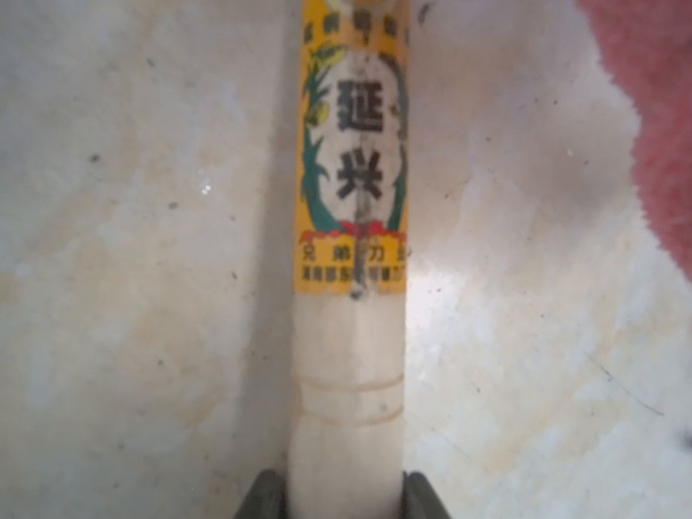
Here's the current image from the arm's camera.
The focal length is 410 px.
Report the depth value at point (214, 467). 8.9 cm
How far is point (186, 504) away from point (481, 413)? 7.3 cm
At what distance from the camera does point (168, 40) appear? 7.7 cm
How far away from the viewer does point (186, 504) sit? 8.8 cm
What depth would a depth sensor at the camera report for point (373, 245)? 7.7 cm
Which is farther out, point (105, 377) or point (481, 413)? point (481, 413)
